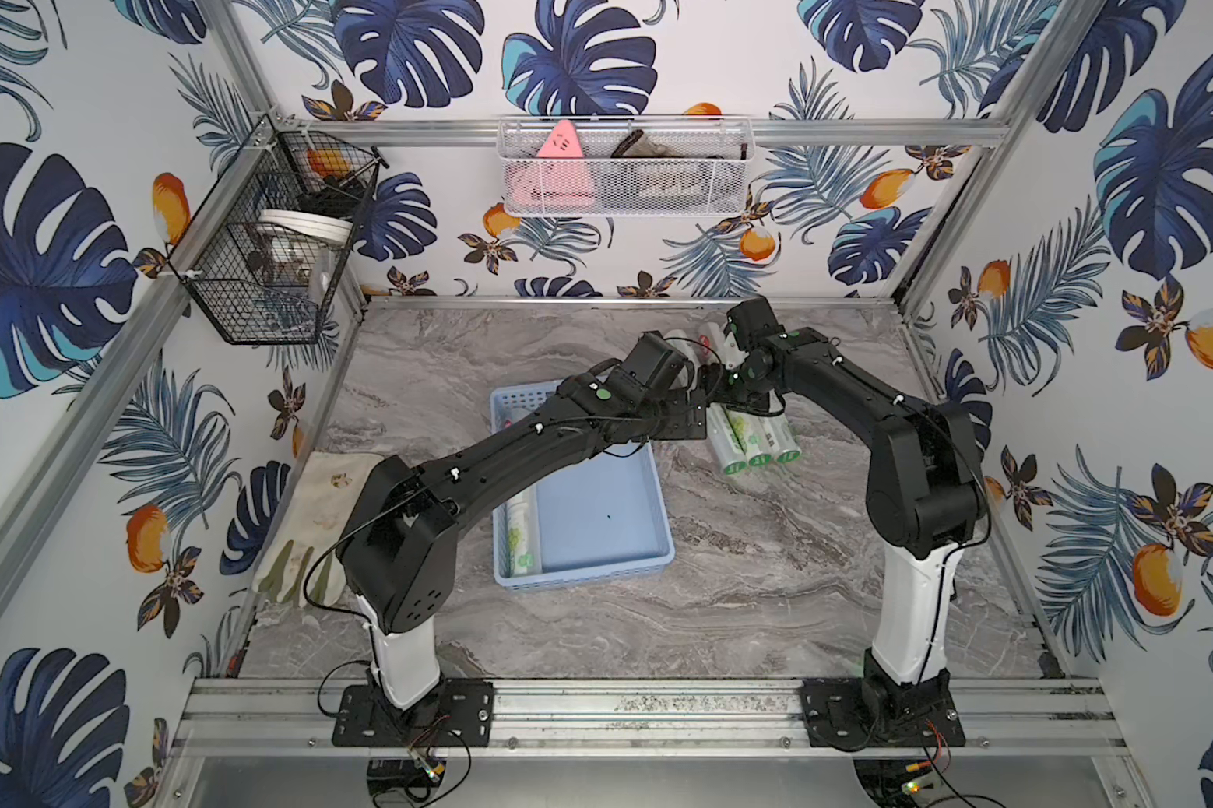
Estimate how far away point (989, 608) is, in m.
0.85
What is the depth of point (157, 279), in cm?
70.7
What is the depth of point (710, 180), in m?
0.89
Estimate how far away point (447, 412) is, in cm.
106.9
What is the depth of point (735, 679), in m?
0.79
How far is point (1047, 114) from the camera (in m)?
0.89
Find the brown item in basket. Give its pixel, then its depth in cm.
(636, 145), 92.3 cm
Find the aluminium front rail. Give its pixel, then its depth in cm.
(536, 715), 77.1 cm
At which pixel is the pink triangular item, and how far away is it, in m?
(554, 180), 0.887 m
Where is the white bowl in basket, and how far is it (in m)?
(304, 230), 0.802 m
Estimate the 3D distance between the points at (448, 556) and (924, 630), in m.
0.50
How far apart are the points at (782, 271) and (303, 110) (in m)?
0.94
